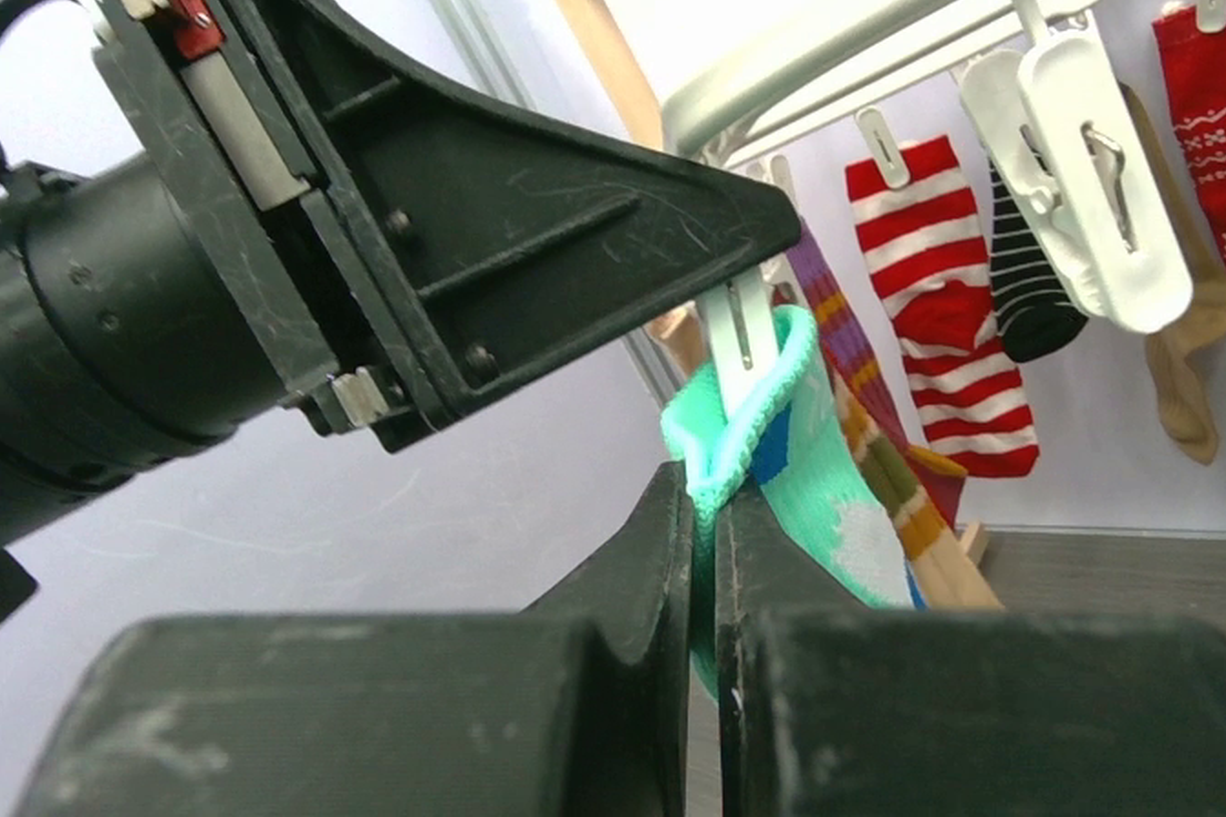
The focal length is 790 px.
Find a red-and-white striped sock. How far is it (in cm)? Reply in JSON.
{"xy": [918, 225], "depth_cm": 47.4}
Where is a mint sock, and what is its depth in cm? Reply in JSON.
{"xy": [778, 444], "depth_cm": 14.2}
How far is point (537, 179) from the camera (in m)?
0.158
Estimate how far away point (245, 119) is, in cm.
13.8
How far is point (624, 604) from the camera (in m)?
0.082
